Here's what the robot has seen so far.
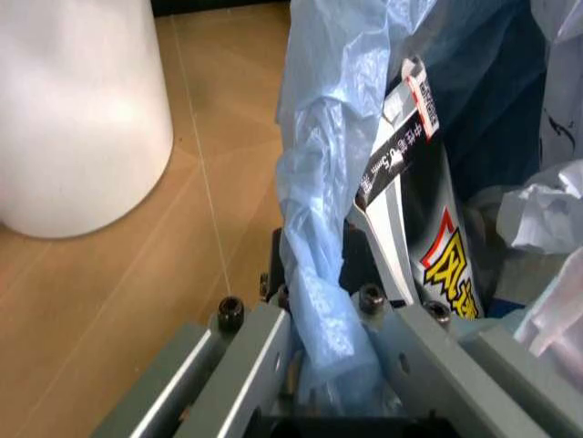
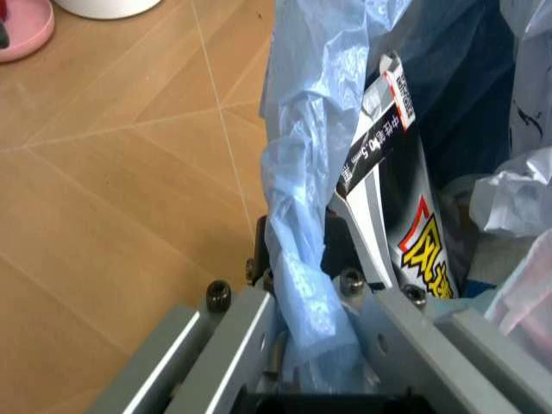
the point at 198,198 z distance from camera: 0.571 m.
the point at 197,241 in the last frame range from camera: 0.531 m.
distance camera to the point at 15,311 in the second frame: 0.442 m.
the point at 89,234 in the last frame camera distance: 0.511 m.
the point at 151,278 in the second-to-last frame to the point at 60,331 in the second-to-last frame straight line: 0.140 m.
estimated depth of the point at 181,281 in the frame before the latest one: 0.517 m.
